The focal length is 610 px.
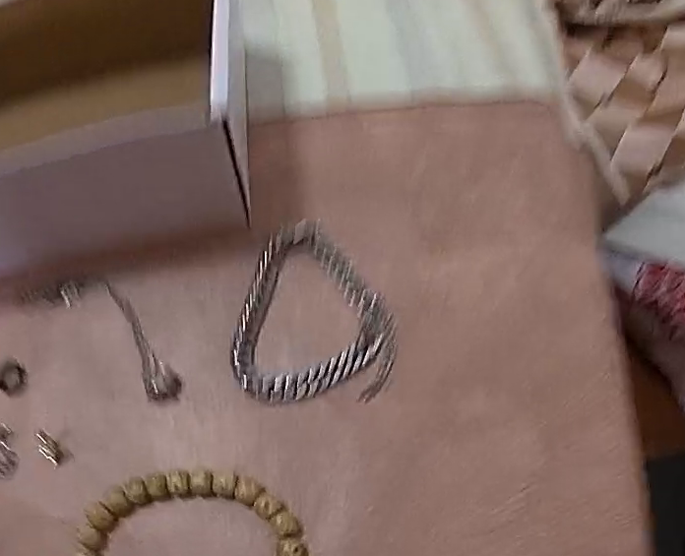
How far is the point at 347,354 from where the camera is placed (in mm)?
229

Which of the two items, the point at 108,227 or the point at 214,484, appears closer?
the point at 214,484

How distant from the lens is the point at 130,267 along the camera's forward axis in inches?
9.86

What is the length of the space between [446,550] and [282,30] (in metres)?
0.271

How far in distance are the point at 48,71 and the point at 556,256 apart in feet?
0.906

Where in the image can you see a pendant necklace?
(140, 340)

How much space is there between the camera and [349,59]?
11.90 inches

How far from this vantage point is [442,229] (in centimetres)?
25.5

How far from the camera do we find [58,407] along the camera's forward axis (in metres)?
0.224

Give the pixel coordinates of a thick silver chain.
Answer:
[307, 375]

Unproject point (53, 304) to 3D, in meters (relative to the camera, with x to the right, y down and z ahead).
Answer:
(-0.125, 0.006, 0.244)

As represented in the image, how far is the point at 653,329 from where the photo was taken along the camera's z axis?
1.961ft

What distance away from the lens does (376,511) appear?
204 mm

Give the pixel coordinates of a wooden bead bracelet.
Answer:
[194,488]

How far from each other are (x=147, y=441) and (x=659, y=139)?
0.606 meters

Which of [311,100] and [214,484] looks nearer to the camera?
[214,484]

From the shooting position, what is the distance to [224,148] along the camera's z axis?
0.210 metres

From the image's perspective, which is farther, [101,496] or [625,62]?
[625,62]

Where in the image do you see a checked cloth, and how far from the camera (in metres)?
[652,35], 0.646 metres

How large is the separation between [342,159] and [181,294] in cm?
9.2

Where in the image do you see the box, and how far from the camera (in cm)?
(41, 222), 22.9 cm

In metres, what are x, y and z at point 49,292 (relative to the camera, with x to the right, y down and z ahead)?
(-0.129, 0.000, 0.247)
